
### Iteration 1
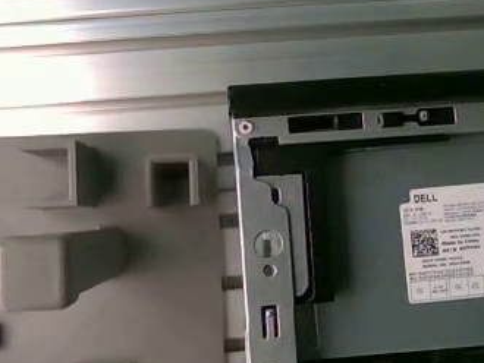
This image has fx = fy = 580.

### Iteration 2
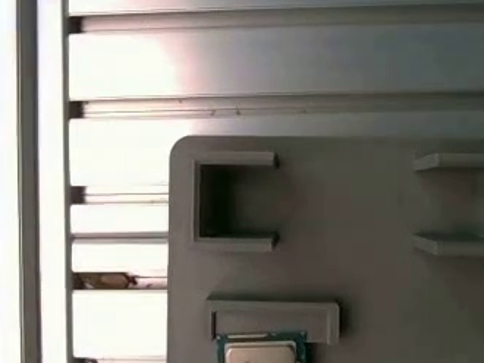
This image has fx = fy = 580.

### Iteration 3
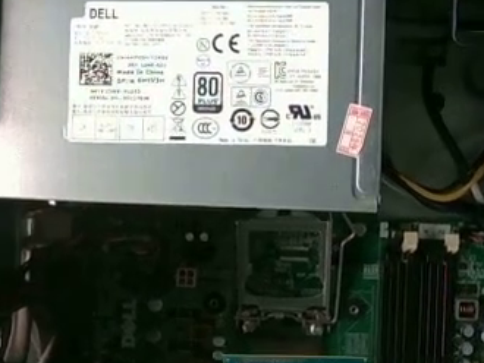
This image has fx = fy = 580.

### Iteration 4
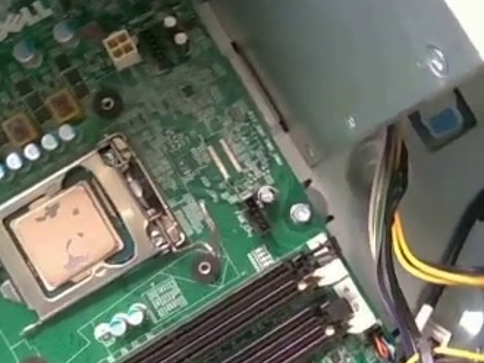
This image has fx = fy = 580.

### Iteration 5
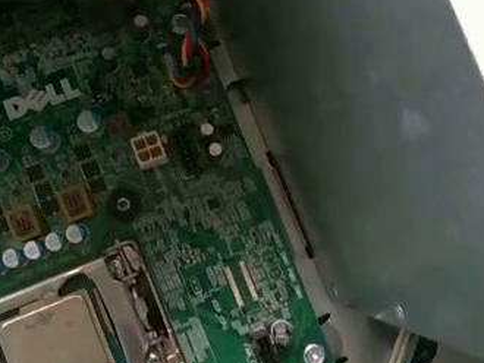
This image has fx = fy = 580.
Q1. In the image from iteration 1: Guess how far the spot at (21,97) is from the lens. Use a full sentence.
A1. The scene depth at the spot at (21,97) is 38.2 cm.

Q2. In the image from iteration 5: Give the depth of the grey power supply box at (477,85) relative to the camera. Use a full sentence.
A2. The scene depth at the grey power supply box at (477,85) is 7.8 cm.

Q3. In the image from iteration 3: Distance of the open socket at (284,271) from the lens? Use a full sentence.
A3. The open socket at (284,271) is at a depth of 30.9 cm.

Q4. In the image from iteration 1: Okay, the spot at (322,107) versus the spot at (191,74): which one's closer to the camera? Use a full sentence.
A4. For the spot at (322,107) versus the spot at (191,74), closer to the camera is the spot at (322,107).

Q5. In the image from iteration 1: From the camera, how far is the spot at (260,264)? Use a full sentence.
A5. The distance between the lens and the spot at (260,264) is 20.1 cm.

